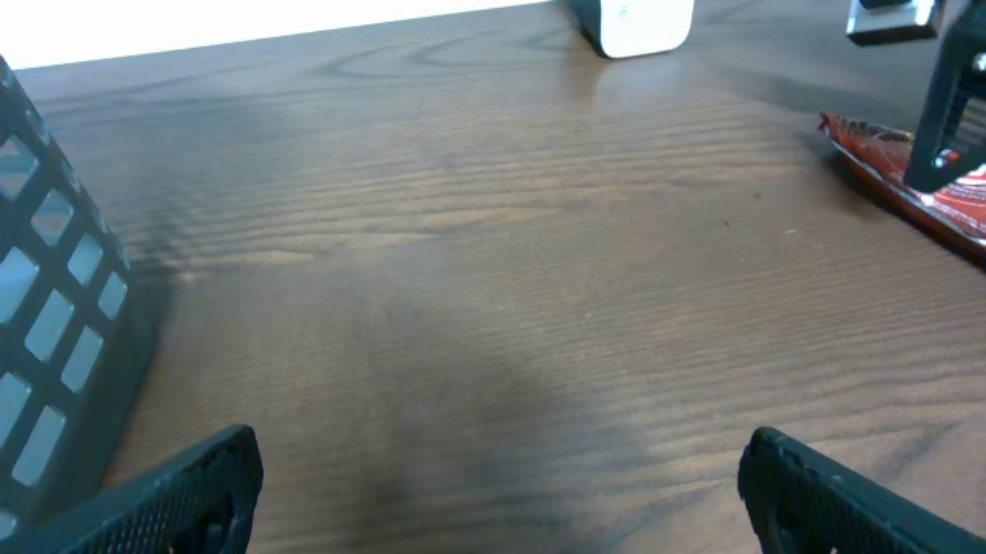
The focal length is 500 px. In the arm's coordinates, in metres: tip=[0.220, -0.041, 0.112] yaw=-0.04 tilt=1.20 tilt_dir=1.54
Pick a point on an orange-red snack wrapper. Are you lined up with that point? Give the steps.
Orange-red snack wrapper: at (946, 213)
Spot straight below the gripper: below the picture
Gap right in the picture: about 0.260 m
Gap up in the picture: about 0.184 m
Picture right, in the arm's axes = (cos(yaw), sin(yaw)) = (cos(-0.04), sin(-0.04)) = (0.999, -0.040)
Picture up, in the arm's axes = (-sin(yaw), cos(yaw)) = (0.040, 0.999)
Move = gap right * picture right + gap up * picture up = 0.260 * (0.999, -0.040) + 0.184 * (0.040, 0.999) = (0.267, 0.173) m
New position = tip + move = (0.220, -0.041) + (0.267, 0.173) = (0.487, 0.132) m
Distance to move = sqrt(0.267^2 + 0.173^2) = 0.318 m
Lined up (within 0.02 m)? 0.318 >= 0.02, so no
